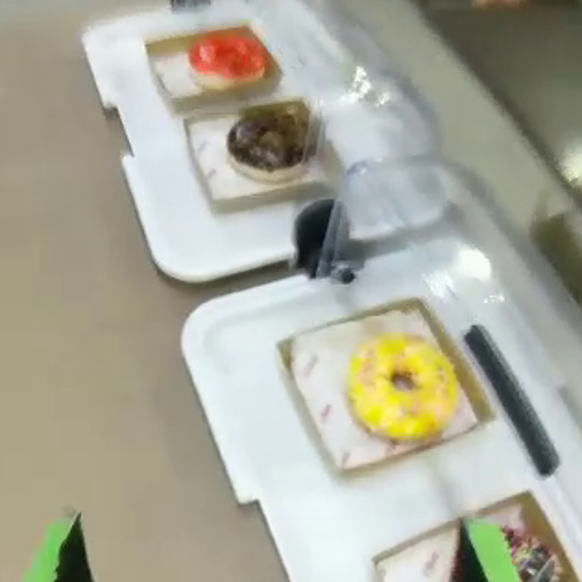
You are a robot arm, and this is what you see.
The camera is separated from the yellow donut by 536 millimetres.
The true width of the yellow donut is 93 millimetres.
